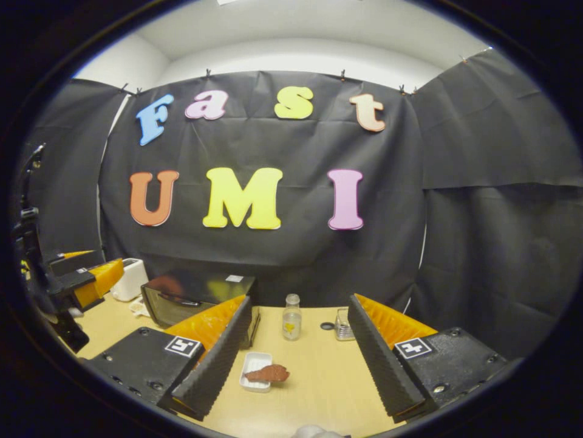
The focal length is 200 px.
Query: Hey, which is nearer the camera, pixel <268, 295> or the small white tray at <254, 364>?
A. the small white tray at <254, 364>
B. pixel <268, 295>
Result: A
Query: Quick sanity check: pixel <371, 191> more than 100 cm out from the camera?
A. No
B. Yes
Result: A
